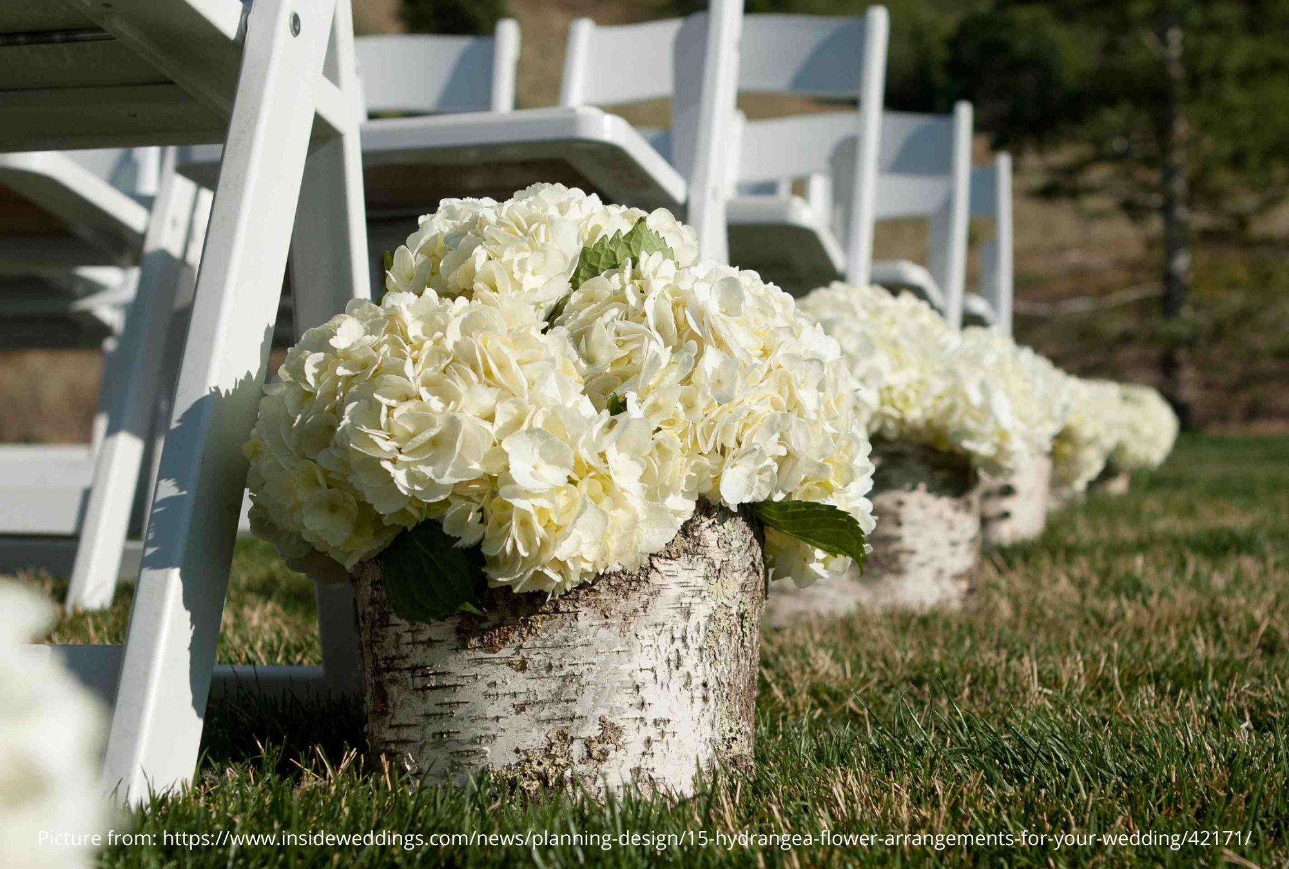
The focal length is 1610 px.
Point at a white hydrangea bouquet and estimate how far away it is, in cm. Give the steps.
Pixel: (554, 411)
Opposite edges: (255, 427), (853, 390)
Apparent size = sqrt((853 - 255)**2 + (427 - 390)**2) = 599 px
Physical size ~ 37.0 cm
Depth = focal length * physical size / apparent size = 1610 * 37.0 / 599 = 99.4 cm
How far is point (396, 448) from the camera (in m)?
0.958
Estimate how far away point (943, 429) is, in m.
1.542
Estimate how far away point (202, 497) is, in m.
1.002
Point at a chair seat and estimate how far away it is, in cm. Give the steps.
Pixel: (496, 160)
Opposite edges: (183, 160), (662, 160)
Apparent size = 662 - 183 = 479 px
Physical size ~ 40.1 cm
Depth = focal length * physical size / apparent size = 1610 * 40.1 / 479 = 134.8 cm
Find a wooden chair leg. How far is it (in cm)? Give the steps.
Pixel: (133, 397)
Opposite edges: (86, 606), (171, 149)
Apparent size = sqrt((171 - 86)**2 + (606 - 149)**2) = 465 px
Physical size ~ 45.7 cm
Depth = focal length * physical size / apparent size = 1610 * 45.7 / 465 = 158.2 cm
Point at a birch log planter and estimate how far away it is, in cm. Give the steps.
Pixel: (577, 670)
Opposite edges: (368, 713), (759, 635)
Apparent size = sqrt((759 - 368)**2 + (713 - 635)**2) = 399 px
Physical size ~ 24.7 cm
Depth = focal length * physical size / apparent size = 1610 * 24.7 / 399 = 99.7 cm
